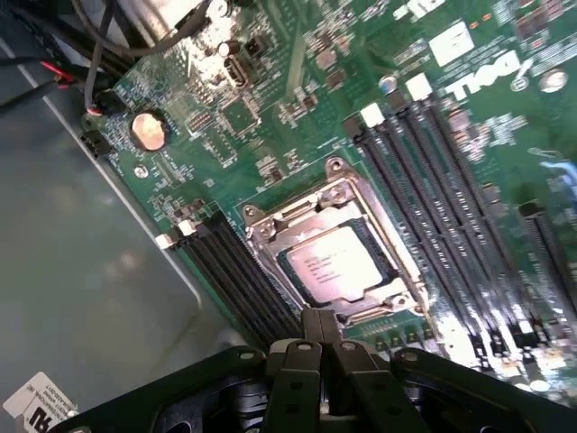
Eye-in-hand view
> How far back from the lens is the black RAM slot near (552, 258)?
161 mm
